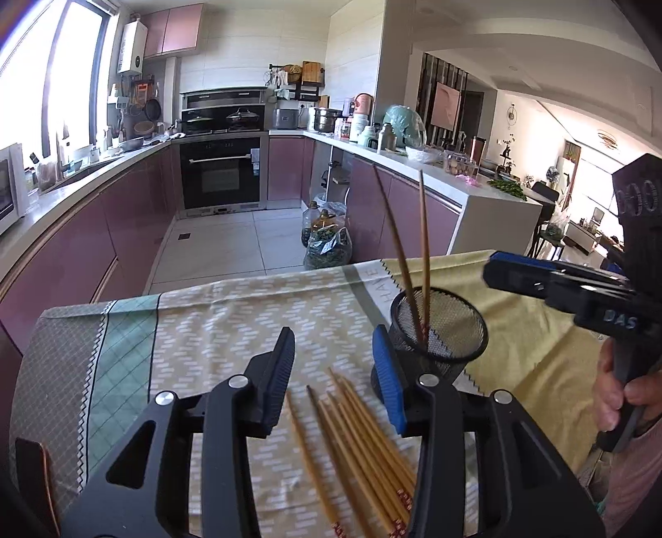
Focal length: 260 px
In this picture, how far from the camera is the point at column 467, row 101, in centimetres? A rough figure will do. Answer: 320 cm.
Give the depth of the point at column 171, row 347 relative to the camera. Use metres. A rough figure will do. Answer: 0.24 m.
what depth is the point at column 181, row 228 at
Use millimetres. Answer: 2002 mm.
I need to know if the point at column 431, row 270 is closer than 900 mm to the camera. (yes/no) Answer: Yes.
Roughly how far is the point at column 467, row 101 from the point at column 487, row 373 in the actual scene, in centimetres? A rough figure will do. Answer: 469 cm.
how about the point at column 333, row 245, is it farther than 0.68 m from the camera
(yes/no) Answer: Yes.
